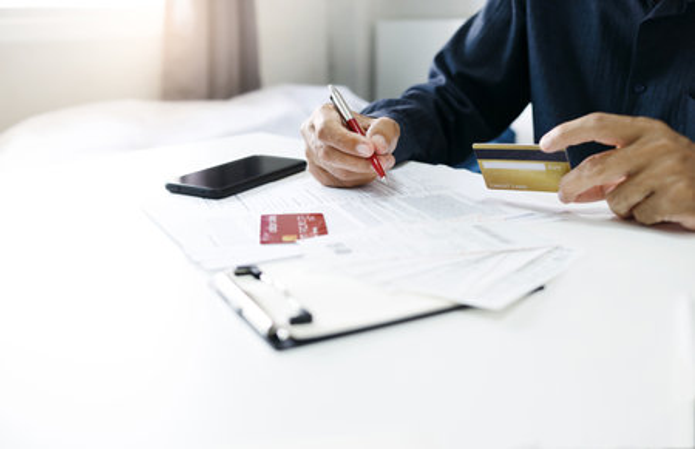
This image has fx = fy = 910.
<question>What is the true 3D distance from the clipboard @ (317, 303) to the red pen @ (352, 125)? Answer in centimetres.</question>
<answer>31.2</answer>
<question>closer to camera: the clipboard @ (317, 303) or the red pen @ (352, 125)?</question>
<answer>clipboard</answer>
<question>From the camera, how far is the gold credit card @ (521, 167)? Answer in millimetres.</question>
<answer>822</answer>
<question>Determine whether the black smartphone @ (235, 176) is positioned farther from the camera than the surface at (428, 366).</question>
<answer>Yes</answer>
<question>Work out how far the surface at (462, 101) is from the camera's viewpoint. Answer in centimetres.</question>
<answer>114.5</answer>
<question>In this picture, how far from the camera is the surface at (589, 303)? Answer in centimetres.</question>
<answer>66.2</answer>
